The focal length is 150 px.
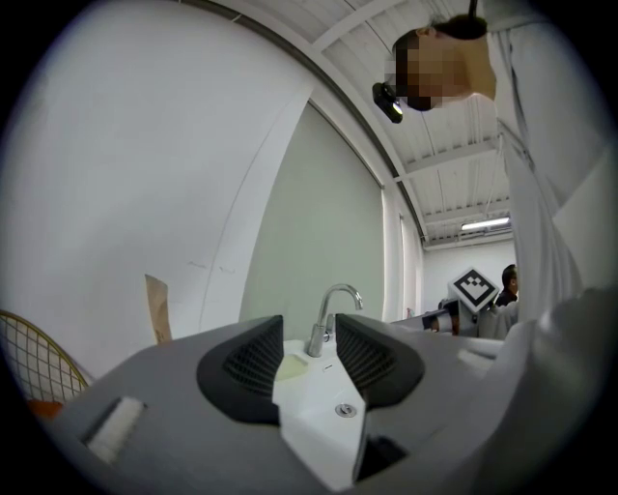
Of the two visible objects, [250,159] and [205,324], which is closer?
[205,324]

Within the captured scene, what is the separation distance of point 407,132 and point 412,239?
1909 mm

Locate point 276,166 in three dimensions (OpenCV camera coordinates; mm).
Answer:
(-133, -309, 518)

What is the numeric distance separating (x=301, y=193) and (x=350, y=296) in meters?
0.776

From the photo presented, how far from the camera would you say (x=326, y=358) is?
1.383ft

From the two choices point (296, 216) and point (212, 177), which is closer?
point (212, 177)

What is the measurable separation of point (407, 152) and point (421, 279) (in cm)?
287.3

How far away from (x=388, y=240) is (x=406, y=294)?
128.9 centimetres

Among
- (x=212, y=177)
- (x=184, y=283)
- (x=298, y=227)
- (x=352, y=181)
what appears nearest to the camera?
(x=184, y=283)

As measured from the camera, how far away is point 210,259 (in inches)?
13.24

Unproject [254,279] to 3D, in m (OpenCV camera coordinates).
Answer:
(-0.224, 0.134, 0.550)

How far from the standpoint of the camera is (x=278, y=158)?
1.741 feet

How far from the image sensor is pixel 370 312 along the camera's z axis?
48.10 inches

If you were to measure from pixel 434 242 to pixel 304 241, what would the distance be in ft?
16.778

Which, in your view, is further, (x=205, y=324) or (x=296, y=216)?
(x=296, y=216)

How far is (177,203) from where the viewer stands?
29.1 centimetres

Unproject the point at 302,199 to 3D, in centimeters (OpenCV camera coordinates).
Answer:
(-4.7, -26.7, 81.2)

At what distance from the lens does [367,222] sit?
1421 mm

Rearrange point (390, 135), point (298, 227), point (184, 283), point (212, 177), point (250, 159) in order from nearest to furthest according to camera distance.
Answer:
point (184, 283) < point (212, 177) < point (250, 159) < point (298, 227) < point (390, 135)

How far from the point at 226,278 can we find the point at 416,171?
103.05 inches

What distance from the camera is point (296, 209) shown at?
771 mm

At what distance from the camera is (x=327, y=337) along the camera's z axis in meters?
0.476

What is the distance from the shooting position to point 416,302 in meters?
2.614
